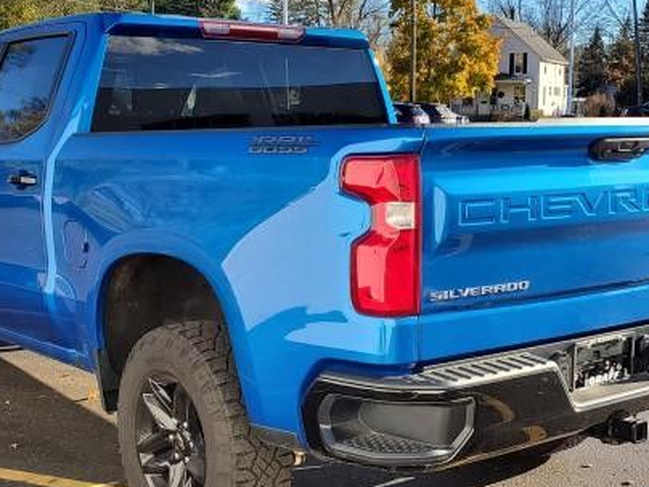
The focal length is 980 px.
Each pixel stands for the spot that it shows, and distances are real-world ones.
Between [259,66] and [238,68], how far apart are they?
0.13 metres

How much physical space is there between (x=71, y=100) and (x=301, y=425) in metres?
1.99

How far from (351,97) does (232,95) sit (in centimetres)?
82

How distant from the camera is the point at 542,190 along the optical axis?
320 centimetres

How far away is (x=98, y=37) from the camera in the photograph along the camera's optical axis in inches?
172

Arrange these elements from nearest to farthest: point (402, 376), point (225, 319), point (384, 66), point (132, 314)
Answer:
1. point (402, 376)
2. point (225, 319)
3. point (132, 314)
4. point (384, 66)

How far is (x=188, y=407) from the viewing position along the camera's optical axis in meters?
3.66

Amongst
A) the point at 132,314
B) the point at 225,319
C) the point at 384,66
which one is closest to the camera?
the point at 225,319

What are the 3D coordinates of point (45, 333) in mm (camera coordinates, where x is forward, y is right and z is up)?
(4514, -1298, -419)

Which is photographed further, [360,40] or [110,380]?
[360,40]

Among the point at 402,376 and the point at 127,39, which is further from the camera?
the point at 127,39

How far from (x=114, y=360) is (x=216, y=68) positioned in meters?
1.56

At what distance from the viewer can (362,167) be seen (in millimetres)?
2888

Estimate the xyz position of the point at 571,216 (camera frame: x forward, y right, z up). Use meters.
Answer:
(3.30, 0.83, 0.09)

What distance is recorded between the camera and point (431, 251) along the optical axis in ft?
9.66

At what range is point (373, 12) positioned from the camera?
6503 cm

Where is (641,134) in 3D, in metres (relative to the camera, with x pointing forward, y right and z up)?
(3.47, 1.12, 0.39)

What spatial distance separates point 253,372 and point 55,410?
9.15 ft

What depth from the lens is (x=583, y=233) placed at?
3369mm

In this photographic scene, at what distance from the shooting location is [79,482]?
14.8ft

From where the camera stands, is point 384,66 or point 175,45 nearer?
point 175,45

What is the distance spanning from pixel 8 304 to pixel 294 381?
212 centimetres

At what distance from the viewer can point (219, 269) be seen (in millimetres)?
3331
